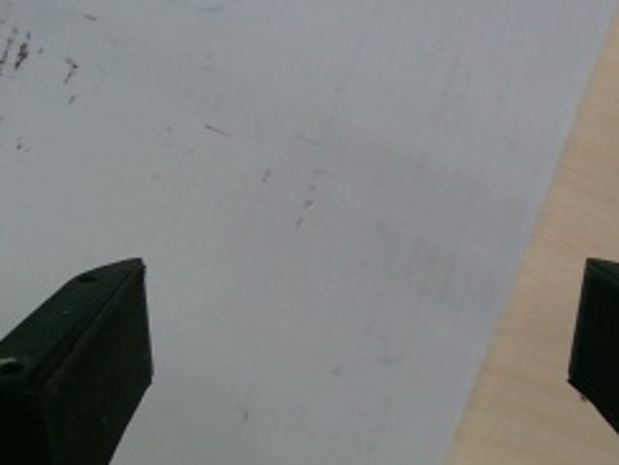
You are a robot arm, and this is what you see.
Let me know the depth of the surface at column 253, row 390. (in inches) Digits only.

11.4

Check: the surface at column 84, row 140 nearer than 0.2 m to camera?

No

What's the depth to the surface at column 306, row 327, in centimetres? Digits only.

29.1

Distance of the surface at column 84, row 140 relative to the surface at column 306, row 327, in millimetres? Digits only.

168

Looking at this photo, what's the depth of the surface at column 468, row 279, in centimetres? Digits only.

28.8

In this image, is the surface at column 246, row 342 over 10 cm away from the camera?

Yes

